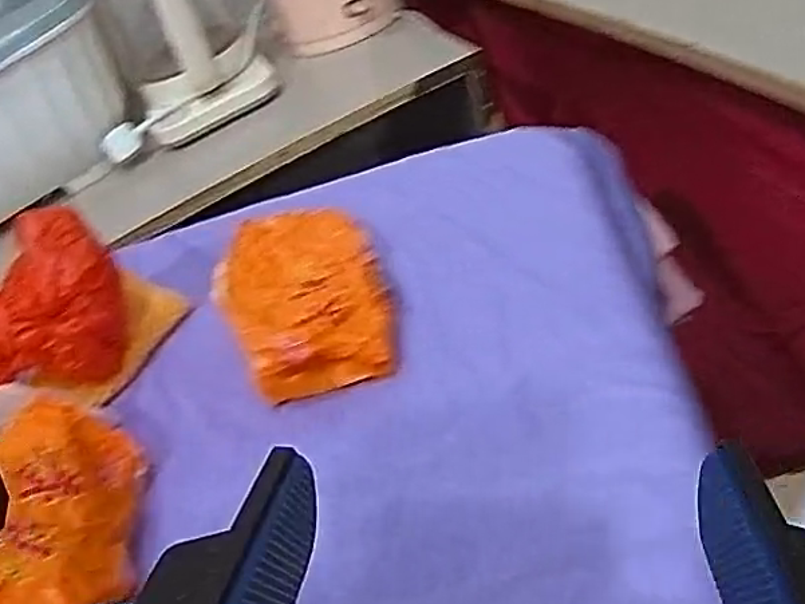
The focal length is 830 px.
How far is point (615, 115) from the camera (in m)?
0.824
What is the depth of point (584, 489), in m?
0.332
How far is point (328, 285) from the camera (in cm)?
44.3
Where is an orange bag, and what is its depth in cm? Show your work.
Location: (303, 293)
Opposite edges: (230, 322), (382, 279)
Size in pixels = √((382 - 230)² + (322 - 279)²) = 158 px
Actual size ≈ 8.5 cm
Distance = focal length · actual size / size in pixels = 830 · 8.5 / 158 = 44.7 cm
